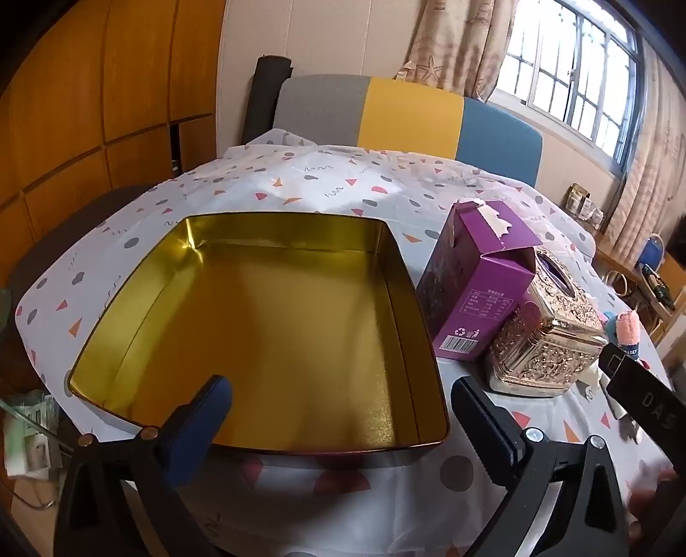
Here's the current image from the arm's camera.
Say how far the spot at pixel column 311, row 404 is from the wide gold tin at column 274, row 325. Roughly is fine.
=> 9 centimeters
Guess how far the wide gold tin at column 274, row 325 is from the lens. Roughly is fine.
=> 25 centimeters
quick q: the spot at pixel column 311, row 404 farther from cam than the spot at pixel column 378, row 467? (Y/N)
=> Y
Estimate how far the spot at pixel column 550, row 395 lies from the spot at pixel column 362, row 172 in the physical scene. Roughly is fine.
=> 59 centimeters
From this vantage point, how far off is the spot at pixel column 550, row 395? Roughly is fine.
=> 21 centimeters
